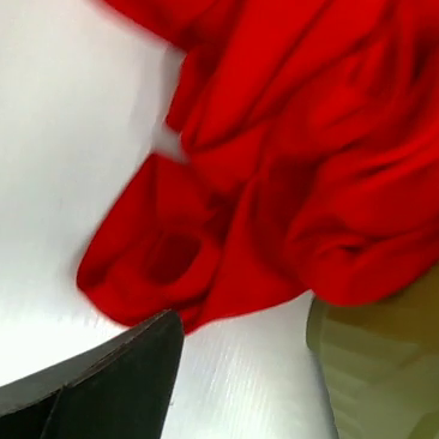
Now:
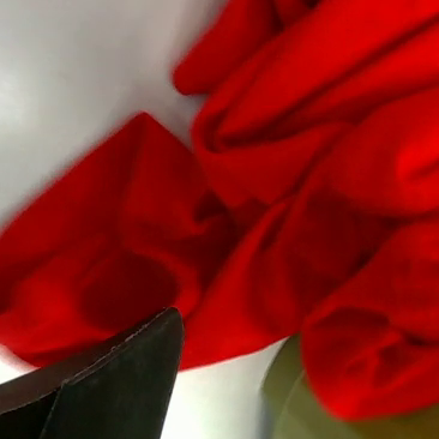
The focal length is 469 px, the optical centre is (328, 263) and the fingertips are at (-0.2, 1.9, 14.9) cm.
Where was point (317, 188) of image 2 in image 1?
[271, 160]
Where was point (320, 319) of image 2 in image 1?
[293, 238]
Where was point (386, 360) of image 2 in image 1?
[349, 255]
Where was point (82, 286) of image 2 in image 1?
[146, 265]
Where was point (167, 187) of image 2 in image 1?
[180, 192]
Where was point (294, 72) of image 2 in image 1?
[229, 91]
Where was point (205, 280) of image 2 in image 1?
[222, 241]
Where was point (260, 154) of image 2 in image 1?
[227, 149]
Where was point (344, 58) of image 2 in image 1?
[257, 72]
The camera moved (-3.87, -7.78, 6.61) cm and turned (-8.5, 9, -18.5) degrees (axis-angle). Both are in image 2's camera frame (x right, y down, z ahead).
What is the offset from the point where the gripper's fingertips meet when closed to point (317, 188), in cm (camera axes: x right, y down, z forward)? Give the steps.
In image 1: (271, 160)
Lens distortion: small
Corrected for the turn = (271, 160) rotated by (8.5, -9, 18.5) degrees = (241, 55)
Disparity in y = 55 - 188 = -133 px
Pixels from centre = 55 - 263 = -208 px
Depth = (focal length · move down - pixels from centre · move ahead) / disparity = (469 · (-7.78) - (-208) · 6.61) / (-133) = (-3648.82 - (-1374.88)) / (-133) = -2273.94 / (-133) = 17.1 cm
Right of the camera = (x - centre x) · depth / focal length = (317 - 328) · 17.1 / 469 = -0.4 cm
Down from the camera = (y - centre y) · depth / focal length = (188 - 263) · 17.1 / 469 = -2.7 cm
From the fingertips = (right, down, depth) - fingertips = (-0.4, -2.7, 17.1) - (-0.2, 1.9, 14.9) = (-0.2, -4.6, 2.2) cm
Would closing now pinch that exact spot? no
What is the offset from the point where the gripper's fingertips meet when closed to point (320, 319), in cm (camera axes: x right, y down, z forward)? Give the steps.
In image 1: (293, 238)
Lens distortion: small
Corrected for the turn = (293, 238) rotated by (8.5, -9, 18.5) degrees = (239, 144)
Disparity in y = 144 - 319 = -175 px
Pixels from centre = 144 - 263 = -119 px
Depth = (focal length · move down - pixels from centre · move ahead) / disparity = (469 · (-7.78) - (-119) · 6.61) / (-175) = (-3648.82 - (-786.59)) / (-175) = -2862.23 / (-175) = 16.4 cm
Right of the camera = (x - centre x) · depth / focal length = (320 - 328) · 16.4 / 469 = -0.3 cm
Down from the camera = (y - centre y) · depth / focal length = (319 - 263) · 16.4 / 469 = 2.0 cm
From the fingertips = (right, down, depth) - fingertips = (-0.3, 2.0, 16.4) - (-0.2, 1.9, 14.9) = (-0.1, 0.1, 1.5) cm
Would closing now pinch that exact spot? maybe
